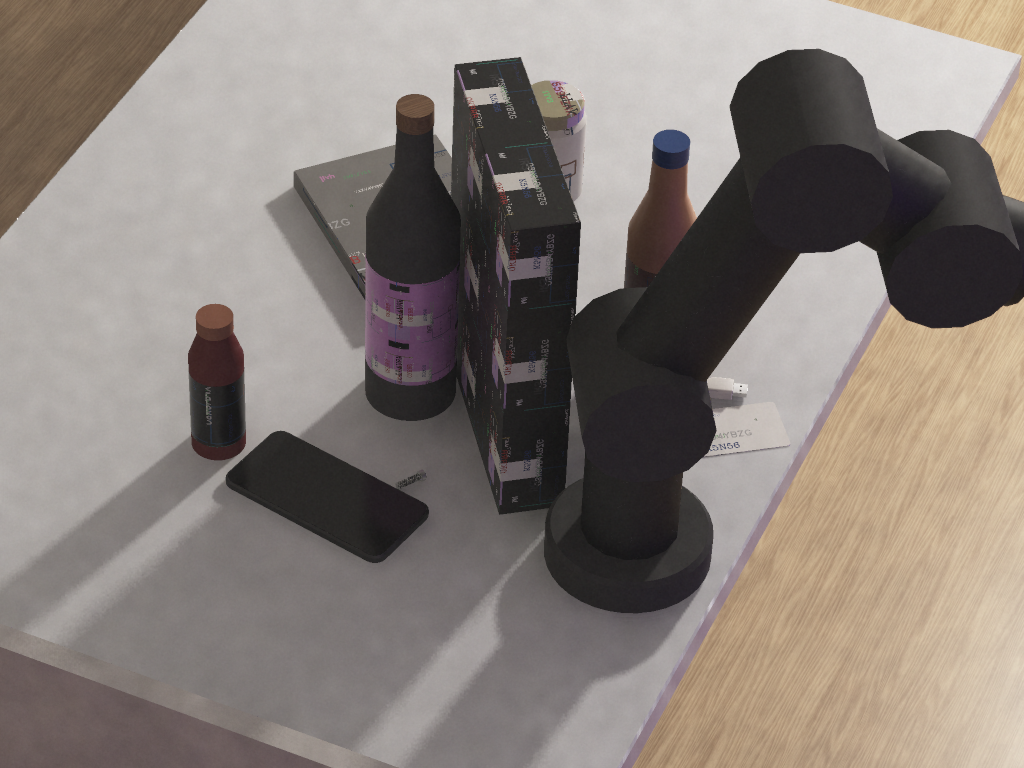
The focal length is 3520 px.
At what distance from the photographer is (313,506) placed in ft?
9.27

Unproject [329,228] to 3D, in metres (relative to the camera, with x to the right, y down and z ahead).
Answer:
(-0.159, -0.135, 3.064)

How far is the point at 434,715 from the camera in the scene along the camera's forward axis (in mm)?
2674

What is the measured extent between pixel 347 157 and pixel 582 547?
1.765ft

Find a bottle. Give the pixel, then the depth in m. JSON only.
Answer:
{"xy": [412, 277], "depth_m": 2.806}

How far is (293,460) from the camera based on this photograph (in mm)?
2862

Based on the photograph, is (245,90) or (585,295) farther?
(245,90)

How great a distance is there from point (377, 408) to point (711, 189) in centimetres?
41.7

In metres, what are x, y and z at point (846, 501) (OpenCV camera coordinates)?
(0.379, 0.133, 3.983)

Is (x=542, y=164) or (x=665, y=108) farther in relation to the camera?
(x=665, y=108)

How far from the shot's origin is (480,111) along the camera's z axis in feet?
8.97

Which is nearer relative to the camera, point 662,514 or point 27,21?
point 662,514

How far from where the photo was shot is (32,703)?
2564mm

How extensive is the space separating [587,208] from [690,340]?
0.54m

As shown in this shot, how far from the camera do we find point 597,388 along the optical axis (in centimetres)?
262.8

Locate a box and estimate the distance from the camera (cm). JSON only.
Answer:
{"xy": [513, 282], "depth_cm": 266.7}

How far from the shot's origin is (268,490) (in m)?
2.84

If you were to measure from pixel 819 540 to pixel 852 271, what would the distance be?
908 mm

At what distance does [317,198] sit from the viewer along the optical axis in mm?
3092
